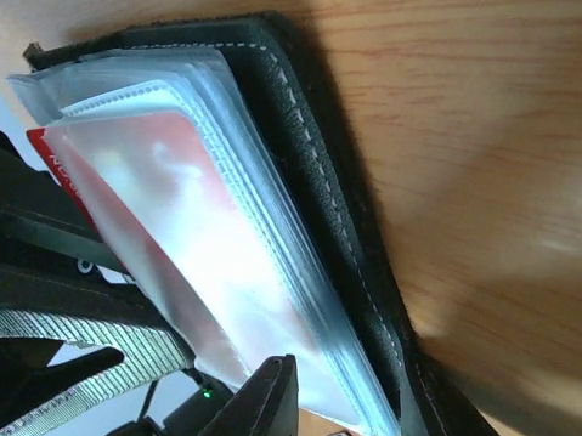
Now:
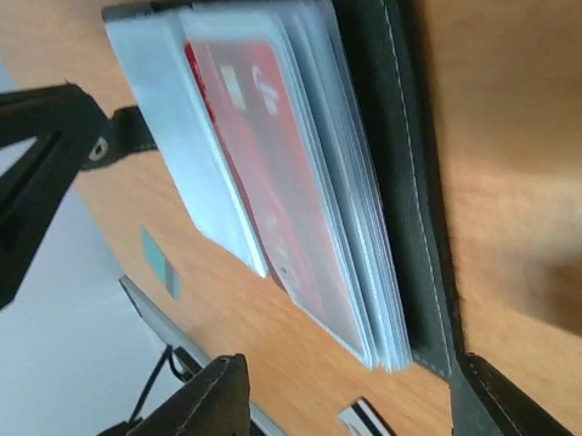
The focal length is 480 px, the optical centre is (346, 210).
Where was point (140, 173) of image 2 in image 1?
hidden
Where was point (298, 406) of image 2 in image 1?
hidden
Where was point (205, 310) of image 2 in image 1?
hidden
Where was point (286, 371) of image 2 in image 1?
hidden
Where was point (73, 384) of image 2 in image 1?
hidden
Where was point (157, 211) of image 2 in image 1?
hidden
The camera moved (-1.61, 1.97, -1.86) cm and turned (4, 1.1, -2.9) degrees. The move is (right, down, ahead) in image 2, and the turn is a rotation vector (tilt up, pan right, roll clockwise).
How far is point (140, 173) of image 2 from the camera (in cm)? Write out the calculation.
Match in image 1: hidden, so can't triangulate
Depth by eye ~ 29.3 cm
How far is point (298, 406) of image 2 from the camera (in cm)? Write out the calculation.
Match in image 1: hidden, so can't triangulate
Depth by eye ~ 29.3 cm
